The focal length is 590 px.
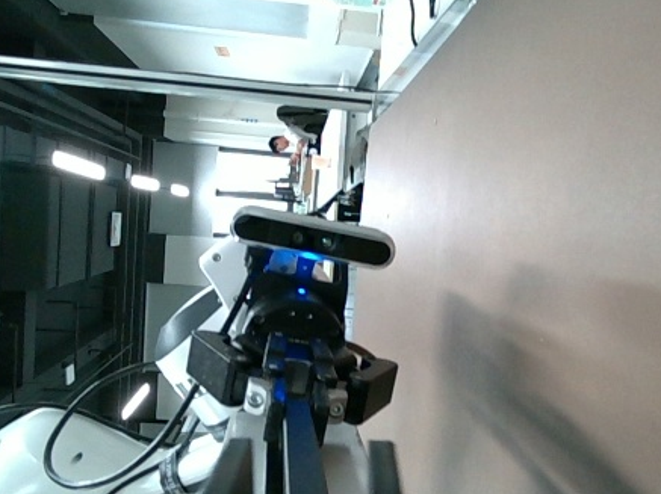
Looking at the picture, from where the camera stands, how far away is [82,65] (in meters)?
1.263

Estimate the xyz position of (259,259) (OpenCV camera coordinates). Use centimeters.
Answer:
(-4.4, 0.8, 36.7)

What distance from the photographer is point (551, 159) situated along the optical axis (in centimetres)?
40.0

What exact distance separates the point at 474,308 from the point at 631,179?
0.827ft

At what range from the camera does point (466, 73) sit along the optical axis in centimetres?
62.2

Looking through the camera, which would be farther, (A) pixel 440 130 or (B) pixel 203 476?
(A) pixel 440 130

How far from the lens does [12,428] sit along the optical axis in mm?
636

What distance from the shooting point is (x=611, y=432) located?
11.78 inches

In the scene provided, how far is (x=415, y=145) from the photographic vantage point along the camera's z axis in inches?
33.94

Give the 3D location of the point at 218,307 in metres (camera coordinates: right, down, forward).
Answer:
(-0.083, 0.045, 0.436)

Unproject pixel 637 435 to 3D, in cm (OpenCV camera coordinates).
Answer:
(15.0, 9.2, 27.7)

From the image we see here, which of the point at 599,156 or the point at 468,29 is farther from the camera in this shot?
the point at 468,29

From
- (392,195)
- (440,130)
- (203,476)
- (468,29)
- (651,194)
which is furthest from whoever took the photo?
(392,195)

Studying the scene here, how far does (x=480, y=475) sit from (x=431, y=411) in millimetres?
167

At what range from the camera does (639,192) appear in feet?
0.963

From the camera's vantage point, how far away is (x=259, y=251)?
367 mm

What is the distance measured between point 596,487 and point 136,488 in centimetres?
42.9

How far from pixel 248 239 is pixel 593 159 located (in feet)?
0.686

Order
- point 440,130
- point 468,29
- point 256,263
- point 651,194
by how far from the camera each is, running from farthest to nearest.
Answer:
point 440,130, point 468,29, point 256,263, point 651,194

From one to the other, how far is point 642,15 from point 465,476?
0.398 metres

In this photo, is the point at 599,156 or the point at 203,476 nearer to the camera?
the point at 599,156

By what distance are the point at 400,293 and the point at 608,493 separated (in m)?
0.584

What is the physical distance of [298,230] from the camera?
34.7cm
